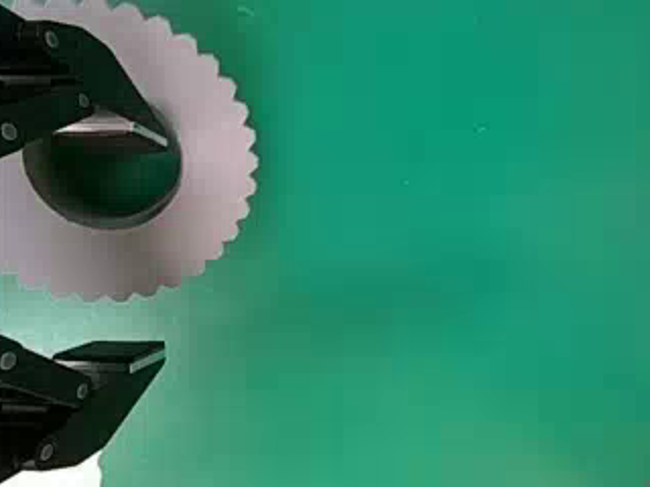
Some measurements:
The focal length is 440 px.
> the depth at pixel (191, 410)?
[A] 6.0 in
[B] 3.7 in
[C] 15.3 in
[D] 9.6 in
D
> Less than 28 in between the lens and pixel (569, 281)?
[A] No
[B] Yes
B
> Pixel (435, 191) from pixel (569, 281), distance?
[A] 8.8 in
[B] 5.8 in
B
> Straight-line distance, pixel (441, 195) to pixel (413, 240)?
[A] 2.1 in
[B] 1.3 in
[C] 0.8 in
[D] 0.5 in
B
> Pixel (435, 191) is how far from the camera?
[A] 18.0 in
[B] 10.6 in
B
> What's the range from the camera to pixel (413, 240)?
[A] 10.6 in
[B] 2.5 in
[C] 5.1 in
[D] 21.9 in
A
